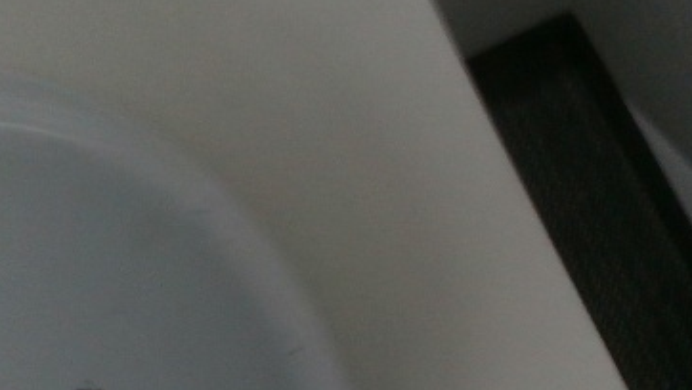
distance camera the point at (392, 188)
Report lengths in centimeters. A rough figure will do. Approx. 17 centimeters.
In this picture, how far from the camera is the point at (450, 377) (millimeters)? Approx. 170 millimeters.
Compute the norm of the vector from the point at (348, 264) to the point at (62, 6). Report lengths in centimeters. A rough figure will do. Approx. 8 centimeters.
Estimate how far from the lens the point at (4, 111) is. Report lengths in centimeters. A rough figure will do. Approx. 18 centimeters.
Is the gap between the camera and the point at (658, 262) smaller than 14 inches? Nope.
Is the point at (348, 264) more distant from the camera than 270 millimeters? Nope.
